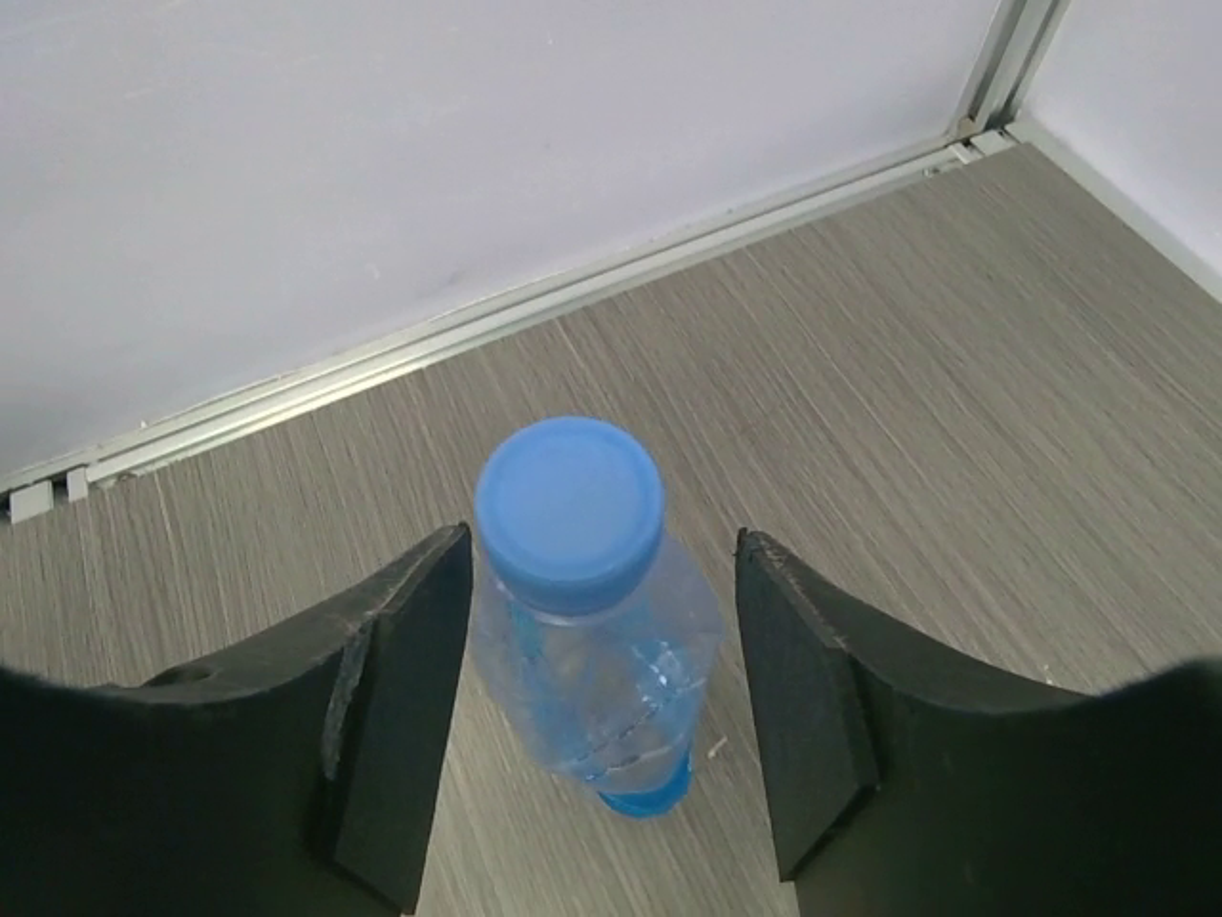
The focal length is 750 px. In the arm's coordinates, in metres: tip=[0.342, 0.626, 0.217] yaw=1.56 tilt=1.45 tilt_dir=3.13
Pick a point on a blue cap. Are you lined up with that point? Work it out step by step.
Blue cap: at (569, 512)
Where the gripper would land if lowered straight down: (599, 547)
Gap right in the image ≈ -0.004 m
Gap up in the image ≈ -0.008 m (as if seen from straight overhead; perspective puts the point's pixel above the landing spot)
Image right, in the arm's axes = (cos(yaw), sin(yaw)) = (cos(1.56), sin(1.56)) = (0.011, 1.000)
Image up, in the arm's axes = (-sin(yaw), cos(yaw)) = (-1.000, 0.011)
Move = gap right × image right + gap up × image up = -0.004 × (0.011, 1.000) + (-0.008) × (-1.000, 0.011) = (0.008, -0.004) m
Goal = tip + move = (0.342, 0.626) + (0.008, -0.004) = (0.350, 0.622) m
Distance to move = √(0.008² + (-0.004)²) = 0.009 m
Lined up (within 0.02 m)? 0.009 < 0.02, so yes
